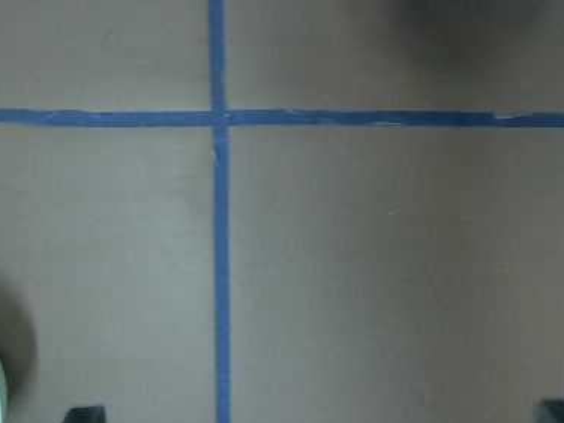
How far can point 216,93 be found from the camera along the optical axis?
42.7 centimetres

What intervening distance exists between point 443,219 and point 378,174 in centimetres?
5.2

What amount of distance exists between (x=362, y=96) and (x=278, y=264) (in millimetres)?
122

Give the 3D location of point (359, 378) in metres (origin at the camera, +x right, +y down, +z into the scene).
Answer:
(0.052, 0.113, 0.480)

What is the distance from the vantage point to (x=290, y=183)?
445mm

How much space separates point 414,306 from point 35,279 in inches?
9.86

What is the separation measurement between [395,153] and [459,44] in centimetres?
7.8

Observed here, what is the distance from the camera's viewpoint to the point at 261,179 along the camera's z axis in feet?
1.46

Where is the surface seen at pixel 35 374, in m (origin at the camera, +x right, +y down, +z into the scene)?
(-0.166, 0.109, 0.470)

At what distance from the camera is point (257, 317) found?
0.47 meters

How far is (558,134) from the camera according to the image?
0.44 meters

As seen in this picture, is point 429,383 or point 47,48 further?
point 429,383

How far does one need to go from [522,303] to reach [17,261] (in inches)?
13.14

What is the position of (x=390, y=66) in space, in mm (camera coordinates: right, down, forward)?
(67, -90, 427)

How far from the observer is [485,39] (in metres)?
0.42

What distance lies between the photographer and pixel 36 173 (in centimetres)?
43.7

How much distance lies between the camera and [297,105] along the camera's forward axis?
0.43 meters

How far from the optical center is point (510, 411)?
1.607ft

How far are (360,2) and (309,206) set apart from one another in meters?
0.13
